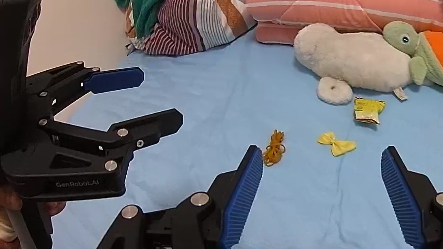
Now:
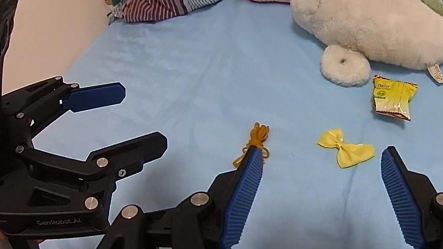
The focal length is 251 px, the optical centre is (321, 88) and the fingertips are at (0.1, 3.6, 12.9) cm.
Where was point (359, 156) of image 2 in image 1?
[346, 148]
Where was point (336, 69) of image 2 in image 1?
[328, 93]
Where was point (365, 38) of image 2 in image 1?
[347, 71]
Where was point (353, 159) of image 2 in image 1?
[342, 150]
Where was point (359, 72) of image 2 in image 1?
[344, 95]
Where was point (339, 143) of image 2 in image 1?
[332, 140]
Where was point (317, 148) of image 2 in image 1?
[317, 144]
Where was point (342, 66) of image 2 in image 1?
[333, 91]
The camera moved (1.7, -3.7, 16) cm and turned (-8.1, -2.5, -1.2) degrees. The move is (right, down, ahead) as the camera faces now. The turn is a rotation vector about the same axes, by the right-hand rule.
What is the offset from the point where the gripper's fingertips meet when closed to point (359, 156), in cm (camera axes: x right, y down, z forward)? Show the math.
In image 1: (346, 148)
Lens distortion: small
With the camera's turn undone = (346, 148) rotated by (8.1, 2.5, 1.2) degrees = (356, 112)
Disparity in y = 112 − 156 = -44 px
Pixels from centre = 112 − 88 = 24 px
Depth = (focal length × move down − pixels from centre × move ahead) ÷ disparity = (251 × (-3.7) − 24 × 16) ÷ (-44) = (-928.7 − 384) ÷ (-44) = -1312.7 ÷ (-44) = 29.8 cm
Right of the camera ≈ 4.6 cm
Down from the camera ≈ 8.4 cm
Offset = (right, down, depth) − fingertips = (4.6, 8.4, 29.8) − (0.1, 3.6, 12.9) = (4.5, 4.8, 16.9) cm
Between the fingers? no
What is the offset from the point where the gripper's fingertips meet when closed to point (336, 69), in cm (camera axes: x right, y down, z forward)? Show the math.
In image 1: (328, 93)
Lens distortion: too large to triangulate
Depth ≈ 37.3 cm
Right of the camera ≈ 2.1 cm
Down from the camera ≈ -2.9 cm
Offset = (right, down, depth) − fingertips = (2.1, -2.9, 37.3) − (0.1, 3.6, 12.9) = (2.0, -6.5, 24.4) cm
Between the fingers? no
